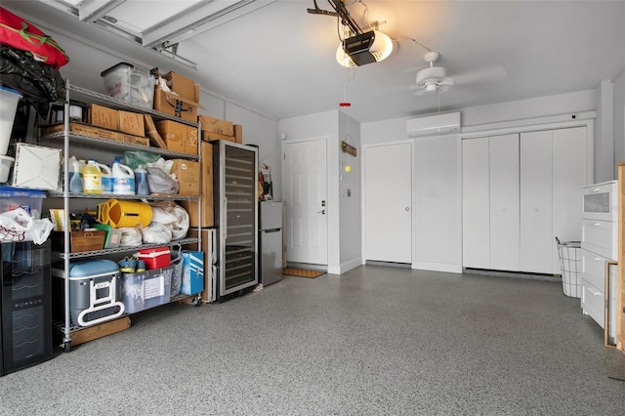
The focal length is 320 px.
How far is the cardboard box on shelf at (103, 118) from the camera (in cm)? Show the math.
Opposite edges: (88, 113), (118, 120)
True span ≈ 24.9 cm
Span in the image = √((118 - 88)² + (120 - 113)²) = 31 px
Depth = focal length × true span / span in the image = 320 × 24.9 / 31 = 257.0 cm
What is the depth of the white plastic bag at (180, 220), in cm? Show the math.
Opposite edges: (179, 205), (176, 240)
True span ≈ 35.2 cm
Span in the image = √((179 - 176)² + (240 - 205)²) = 35 px
Depth = focal length × true span / span in the image = 320 × 35.2 / 35 = 321.8 cm
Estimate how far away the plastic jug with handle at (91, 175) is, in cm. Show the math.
Opposite edges: (91, 160), (91, 194)
True span ≈ 26.4 cm
Span in the image = 194 - 160 = 34 px
Depth = focal length × true span / span in the image = 320 × 26.4 / 34 = 248.5 cm
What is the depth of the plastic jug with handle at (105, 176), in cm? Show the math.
Opposite edges: (104, 164), (109, 193)
True span ≈ 24.6 cm
Span in the image = √((109 - 104)² + (193 - 164)²) = 29 px
Depth = focal length × true span / span in the image = 320 × 24.6 / 29 = 271.4 cm
